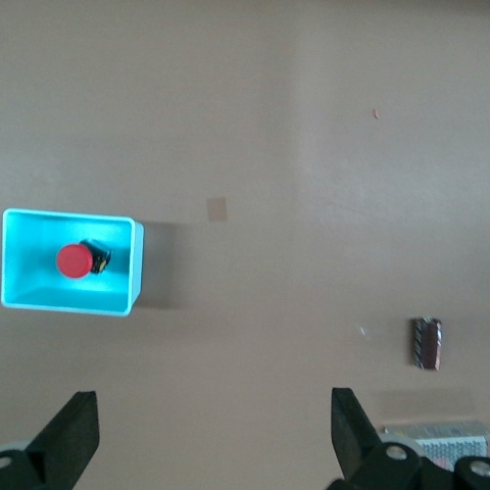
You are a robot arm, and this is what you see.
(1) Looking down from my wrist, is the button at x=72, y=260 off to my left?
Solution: Yes
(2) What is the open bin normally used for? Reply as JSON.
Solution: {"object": "open bin", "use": "holding or storing small items"}
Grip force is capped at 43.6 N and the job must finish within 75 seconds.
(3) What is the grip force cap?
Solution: 43.6 N
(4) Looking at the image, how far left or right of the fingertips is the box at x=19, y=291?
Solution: Left 24.9 centimeters
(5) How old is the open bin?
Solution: Can't tell from the photo.
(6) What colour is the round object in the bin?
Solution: The round object in the bin is red.
